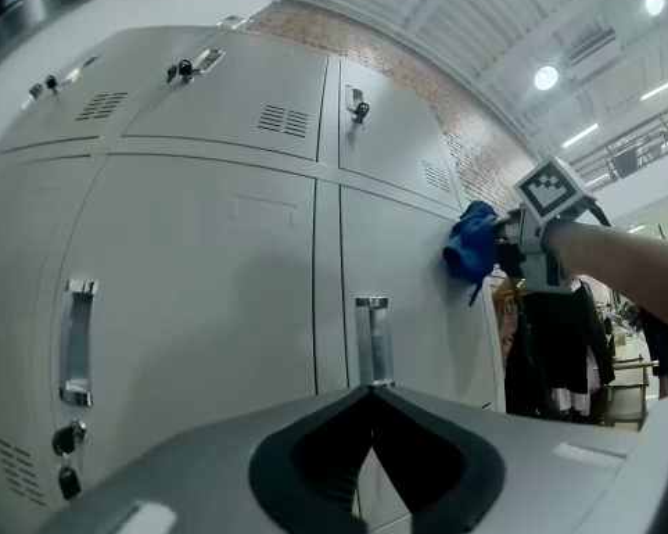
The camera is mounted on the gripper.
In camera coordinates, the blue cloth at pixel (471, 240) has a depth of 26.1 centimetres.
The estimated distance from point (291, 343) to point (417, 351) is 14.6 centimetres.
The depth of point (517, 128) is 332.0 centimetres.
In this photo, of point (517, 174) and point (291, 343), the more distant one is point (517, 174).
